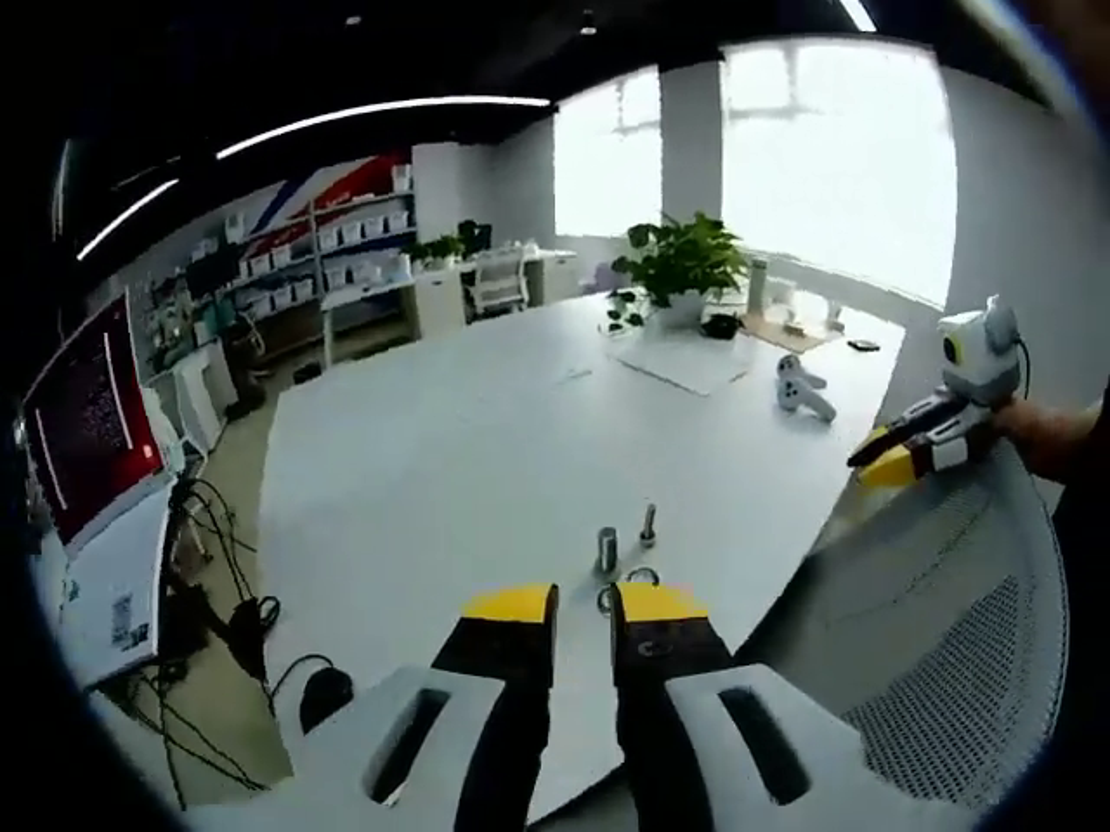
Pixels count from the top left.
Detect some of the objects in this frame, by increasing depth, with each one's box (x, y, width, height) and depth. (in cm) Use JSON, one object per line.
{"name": "metal cylinder", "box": [595, 527, 22, 48], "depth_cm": 35.8}
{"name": "white game controller", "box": [777, 355, 61, 66], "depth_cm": 62.0}
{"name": "white paper sheet", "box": [609, 321, 142, 76], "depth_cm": 84.8}
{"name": "green potted plant", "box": [612, 211, 136, 115], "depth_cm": 95.6}
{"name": "green potted plant", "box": [404, 234, 61, 36], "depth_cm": 292.2}
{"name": "white office chair", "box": [470, 250, 59, 69], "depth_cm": 293.5}

